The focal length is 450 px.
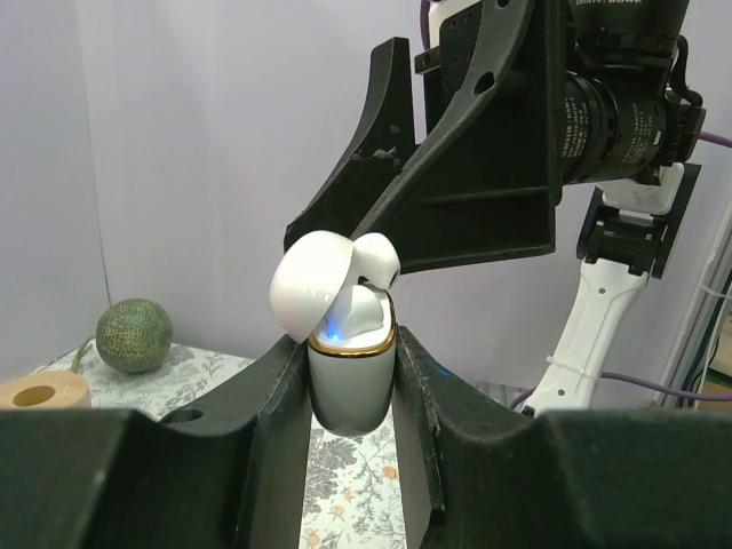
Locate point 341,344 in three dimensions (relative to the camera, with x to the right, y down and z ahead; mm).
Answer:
(-4, 16, 106)

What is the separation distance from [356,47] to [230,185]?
0.304 metres

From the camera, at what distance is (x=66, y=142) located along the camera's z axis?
75.6 cm

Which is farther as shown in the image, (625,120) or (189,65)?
(189,65)

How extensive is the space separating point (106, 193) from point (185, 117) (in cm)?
22.8

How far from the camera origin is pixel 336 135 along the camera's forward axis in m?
0.700

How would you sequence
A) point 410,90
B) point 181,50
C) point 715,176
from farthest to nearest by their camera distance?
point 181,50, point 715,176, point 410,90

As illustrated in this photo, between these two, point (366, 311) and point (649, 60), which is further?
point (649, 60)

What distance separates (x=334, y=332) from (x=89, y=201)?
881 mm

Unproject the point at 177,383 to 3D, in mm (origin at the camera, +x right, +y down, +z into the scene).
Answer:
(-296, 173, 737)

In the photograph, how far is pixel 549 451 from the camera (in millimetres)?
33

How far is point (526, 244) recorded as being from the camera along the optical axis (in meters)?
0.170

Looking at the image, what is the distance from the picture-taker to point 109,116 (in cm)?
77.4

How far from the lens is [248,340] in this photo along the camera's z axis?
0.869 meters

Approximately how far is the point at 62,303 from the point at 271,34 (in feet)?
1.945

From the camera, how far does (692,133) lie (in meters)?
0.264

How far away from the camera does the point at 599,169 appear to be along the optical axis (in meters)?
0.231

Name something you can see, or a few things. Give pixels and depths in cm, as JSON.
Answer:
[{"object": "charging case", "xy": [349, 372], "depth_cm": 10.5}]
